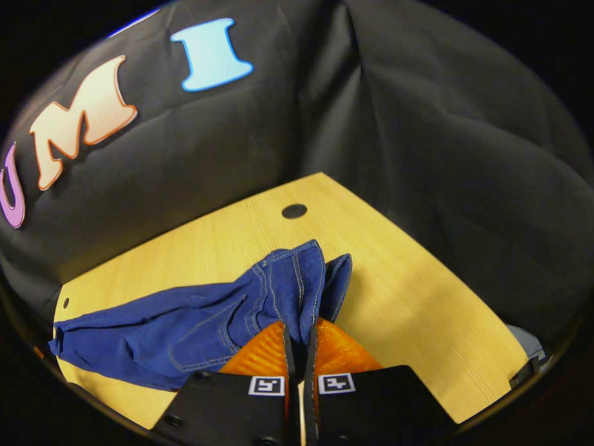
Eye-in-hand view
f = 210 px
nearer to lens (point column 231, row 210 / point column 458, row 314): Point column 458, row 314
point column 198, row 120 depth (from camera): 35.5 centimetres
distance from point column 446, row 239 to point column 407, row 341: 42.5 centimetres
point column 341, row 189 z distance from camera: 47.9 centimetres
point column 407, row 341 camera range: 18.0 centimetres
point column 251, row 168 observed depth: 48.4 centimetres
